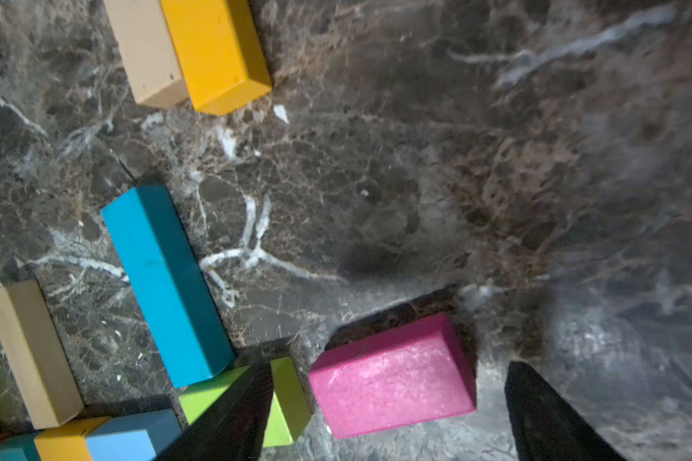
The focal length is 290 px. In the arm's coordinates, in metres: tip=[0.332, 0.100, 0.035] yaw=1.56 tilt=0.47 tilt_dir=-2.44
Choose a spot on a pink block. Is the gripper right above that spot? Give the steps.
Pink block: at (394, 379)
Going straight down, the gripper lands at: (396, 358)
Gap right in the image ≈ -0.001 m
Gap up in the image ≈ -0.008 m
Image right, in the arm's axes = (cos(yaw), sin(yaw)) = (cos(1.56), sin(1.56)) = (0.011, 1.000)
Image up, in the arm's axes = (-sin(yaw), cos(yaw)) = (-1.000, 0.011)
Move = gap right × image right + gap up × image up = -0.001 × (0.011, 1.000) + (-0.008) × (-1.000, 0.011) = (0.008, -0.001) m
Goal = tip + move = (0.332, 0.100) + (0.008, -0.001) = (0.340, 0.099) m
Distance to move = √(0.008² + (-0.001)²) = 0.008 m
Lined up (within 0.02 m)? 0.008 < 0.02, so yes
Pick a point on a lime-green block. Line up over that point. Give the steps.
Lime-green block: at (291, 415)
Going straight down, the gripper lands at: (396, 358)
Gap right in the image ≈ -0.049 m
Gap up in the image ≈ -0.038 m
Image right, in the arm's axes = (cos(yaw), sin(yaw)) = (cos(1.56), sin(1.56)) = (0.011, 1.000)
Image up, in the arm's axes = (-sin(yaw), cos(yaw)) = (-1.000, 0.011)
Move = gap right × image right + gap up × image up = -0.049 × (0.011, 1.000) + (-0.038) × (-1.000, 0.011) = (0.037, -0.049) m
Goal = tip + move = (0.332, 0.100) + (0.037, -0.049) = (0.369, 0.051) m
Distance to move = √(0.037² + (-0.049)²) = 0.061 m
Lined up before moving (within 0.02 m)? 0.061 ≥ 0.02, so no
